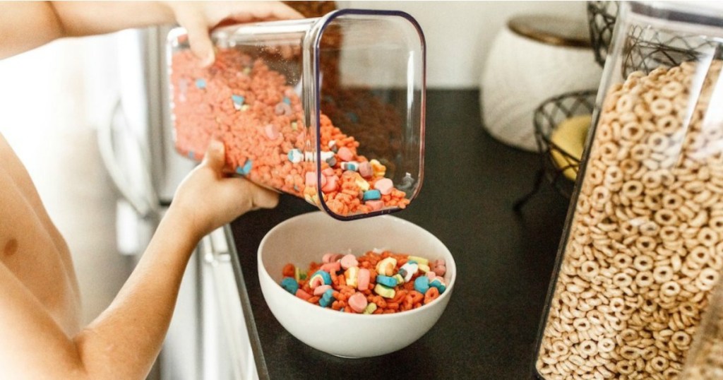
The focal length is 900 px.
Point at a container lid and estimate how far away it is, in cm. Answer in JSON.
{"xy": [551, 30], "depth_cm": 101.0}
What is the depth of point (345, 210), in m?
0.688
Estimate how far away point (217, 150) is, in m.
0.793
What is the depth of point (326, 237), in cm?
77.4
